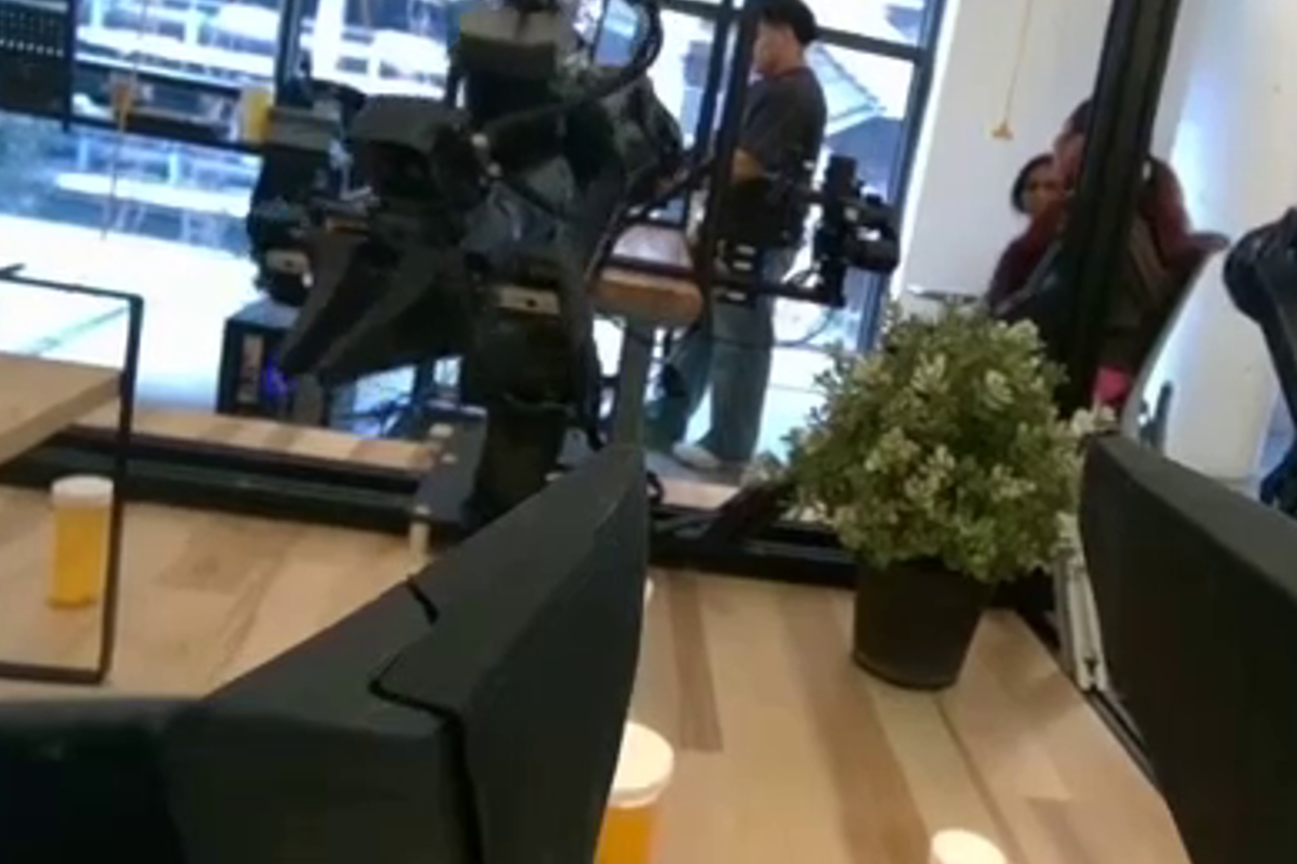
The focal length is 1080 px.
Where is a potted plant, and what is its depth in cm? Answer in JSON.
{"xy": [935, 458], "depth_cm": 55.8}
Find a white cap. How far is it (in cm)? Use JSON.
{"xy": [645, 792], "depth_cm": 37.9}
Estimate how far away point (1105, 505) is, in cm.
10.0
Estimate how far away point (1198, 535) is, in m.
0.083
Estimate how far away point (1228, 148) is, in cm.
410.0
